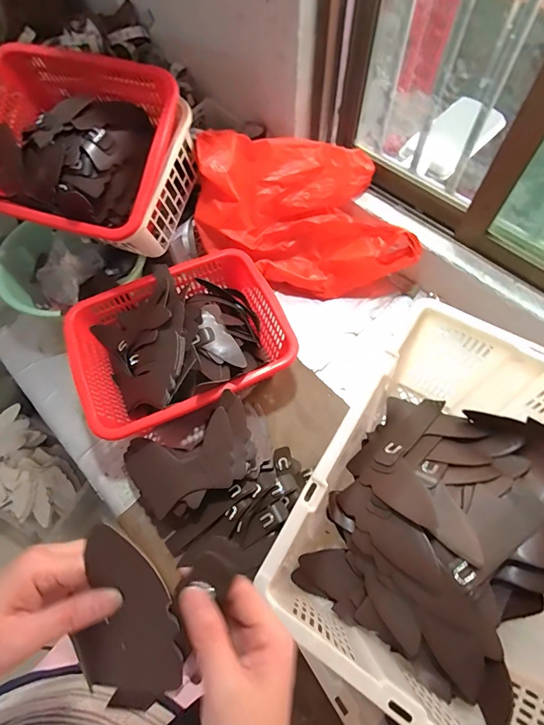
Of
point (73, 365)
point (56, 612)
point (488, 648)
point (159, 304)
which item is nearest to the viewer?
point (56, 612)

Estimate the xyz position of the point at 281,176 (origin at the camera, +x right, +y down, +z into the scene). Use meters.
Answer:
(0.021, -0.394, 0.815)

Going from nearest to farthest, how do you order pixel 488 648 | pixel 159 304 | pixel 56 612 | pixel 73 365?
pixel 56 612 < pixel 488 648 < pixel 73 365 < pixel 159 304

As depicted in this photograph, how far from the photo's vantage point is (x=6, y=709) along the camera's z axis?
1.198ft

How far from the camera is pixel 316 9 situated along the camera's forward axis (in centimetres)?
71.5

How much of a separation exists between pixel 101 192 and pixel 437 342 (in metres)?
0.645

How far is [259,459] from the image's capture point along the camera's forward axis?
0.703 metres

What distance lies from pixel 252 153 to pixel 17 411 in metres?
1.152

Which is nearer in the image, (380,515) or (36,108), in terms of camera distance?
(380,515)

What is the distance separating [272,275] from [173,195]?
0.263 metres

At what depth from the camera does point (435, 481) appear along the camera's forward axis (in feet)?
1.567

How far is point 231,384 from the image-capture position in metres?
0.669

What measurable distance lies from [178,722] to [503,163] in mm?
864

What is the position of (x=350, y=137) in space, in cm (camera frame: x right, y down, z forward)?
(17.6, -50.6, 86.6)

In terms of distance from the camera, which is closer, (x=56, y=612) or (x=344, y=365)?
(x=56, y=612)

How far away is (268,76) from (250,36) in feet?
0.285

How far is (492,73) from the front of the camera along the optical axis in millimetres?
641

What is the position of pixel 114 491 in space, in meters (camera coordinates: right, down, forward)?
(-0.291, 0.238, 0.711)

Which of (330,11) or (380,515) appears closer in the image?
(380,515)

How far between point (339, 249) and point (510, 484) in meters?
0.593

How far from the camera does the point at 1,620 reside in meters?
0.237

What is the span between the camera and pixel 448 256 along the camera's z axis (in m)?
0.813

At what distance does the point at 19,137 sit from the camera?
2.527ft
